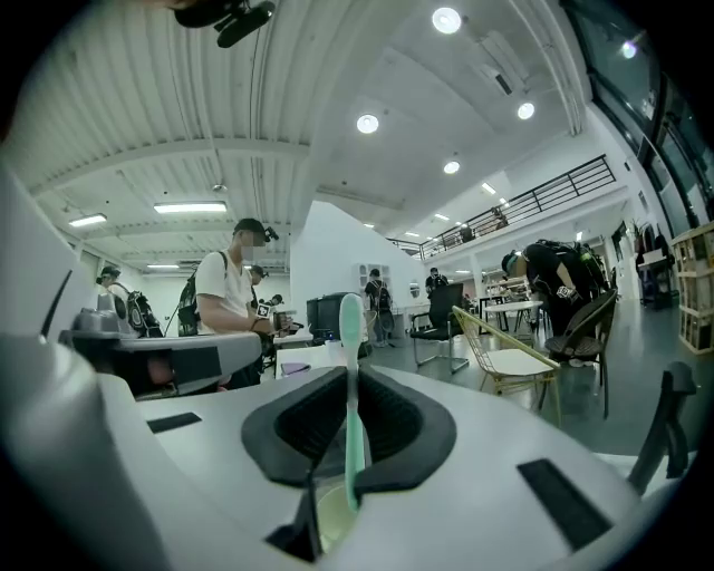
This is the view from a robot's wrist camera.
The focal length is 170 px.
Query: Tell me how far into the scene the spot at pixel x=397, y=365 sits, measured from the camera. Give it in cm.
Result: 193.0
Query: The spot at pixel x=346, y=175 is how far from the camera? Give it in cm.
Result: 514.3
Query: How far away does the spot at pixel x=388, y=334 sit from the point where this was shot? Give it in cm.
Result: 336.9
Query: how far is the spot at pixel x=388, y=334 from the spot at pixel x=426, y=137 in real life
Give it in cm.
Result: 526.6
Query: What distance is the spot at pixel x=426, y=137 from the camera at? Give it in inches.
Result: 143.3
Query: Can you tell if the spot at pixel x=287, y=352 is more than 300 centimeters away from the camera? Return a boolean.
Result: false
